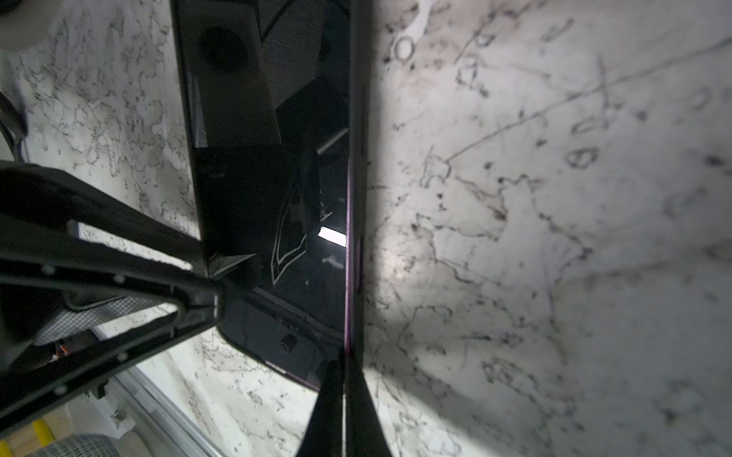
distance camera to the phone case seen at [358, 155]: 8.3cm
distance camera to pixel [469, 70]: 6.7cm
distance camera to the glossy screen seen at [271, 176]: 9.6cm
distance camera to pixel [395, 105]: 7.6cm
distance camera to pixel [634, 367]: 6.9cm
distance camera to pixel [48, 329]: 10.5cm
